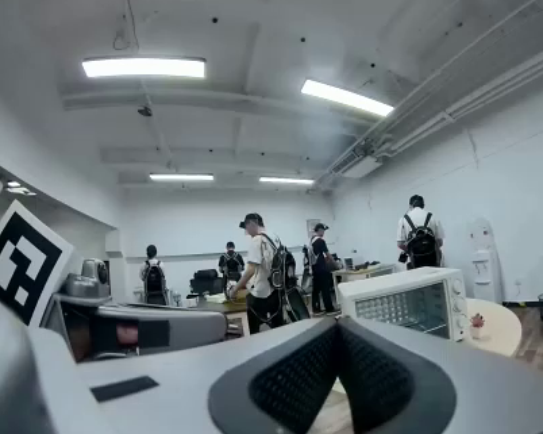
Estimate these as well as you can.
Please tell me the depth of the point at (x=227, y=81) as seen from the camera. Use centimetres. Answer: It's 278.5 centimetres away.
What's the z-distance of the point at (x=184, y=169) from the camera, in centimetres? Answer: I'd say 451.5 centimetres.
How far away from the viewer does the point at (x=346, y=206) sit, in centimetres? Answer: That's 527.9 centimetres.
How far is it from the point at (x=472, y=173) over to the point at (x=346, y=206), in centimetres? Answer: That's roughly 344.3 centimetres.
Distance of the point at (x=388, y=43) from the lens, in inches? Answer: Somewhere near 74.2 inches.
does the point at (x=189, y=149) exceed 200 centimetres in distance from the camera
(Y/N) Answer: Y
